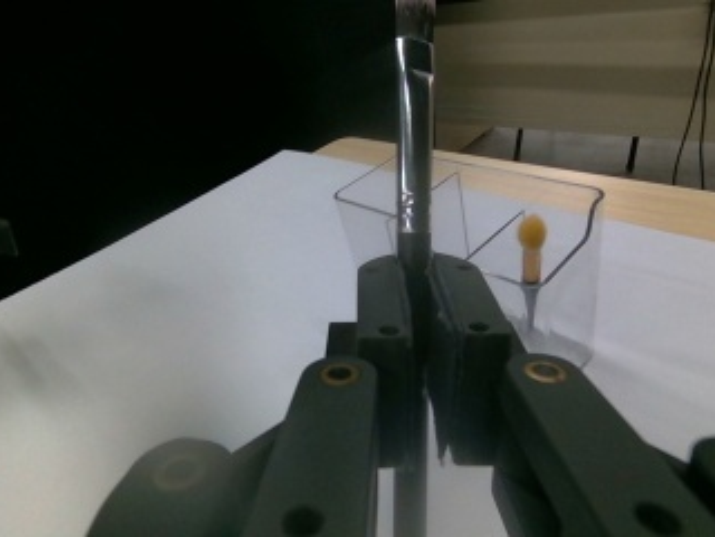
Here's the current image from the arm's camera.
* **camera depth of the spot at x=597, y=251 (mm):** 220
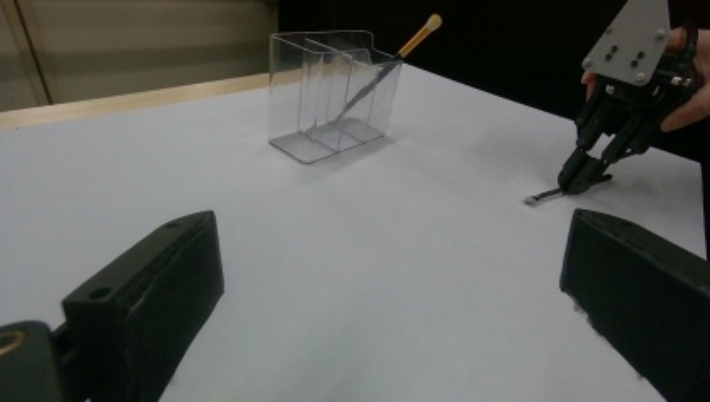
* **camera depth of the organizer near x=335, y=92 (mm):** 316
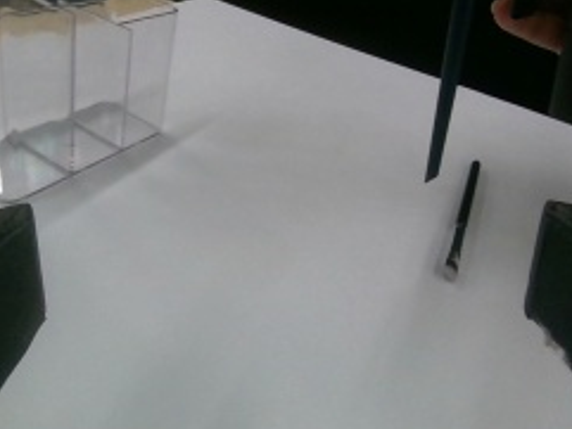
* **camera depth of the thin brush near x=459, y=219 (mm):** 343
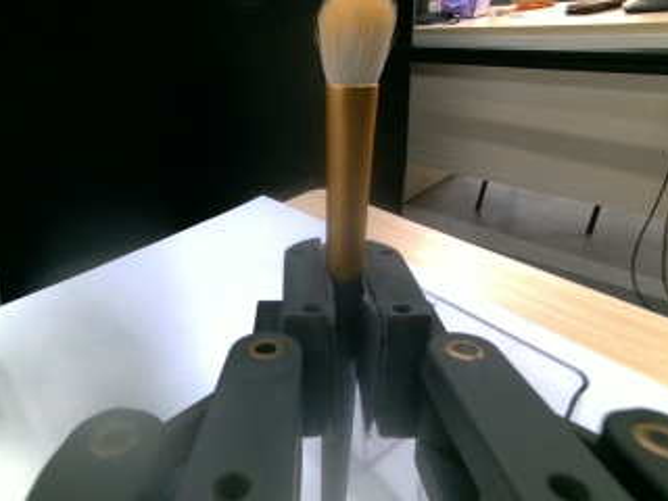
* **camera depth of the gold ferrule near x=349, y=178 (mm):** 83
